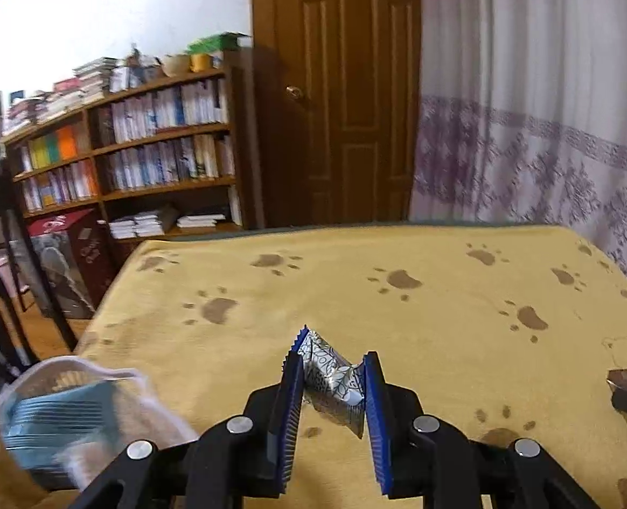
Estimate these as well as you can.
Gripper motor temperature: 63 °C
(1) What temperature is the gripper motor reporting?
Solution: 63 °C
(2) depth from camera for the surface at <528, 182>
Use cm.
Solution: Around 80.2 centimetres
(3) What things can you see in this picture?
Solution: I can see a gripper holding a shiny silver patterned object, a yellow paw-print covering, a bookcase, a door, a curtain and a whitish basket with something blue in it.
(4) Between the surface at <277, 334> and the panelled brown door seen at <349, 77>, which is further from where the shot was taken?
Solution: The panelled brown door seen at <349, 77>
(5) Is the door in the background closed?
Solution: Yes, the door is closed.
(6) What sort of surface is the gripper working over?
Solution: A yellow cloth-like covering with brown paw prints
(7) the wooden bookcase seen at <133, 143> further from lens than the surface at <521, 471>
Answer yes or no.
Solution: Yes
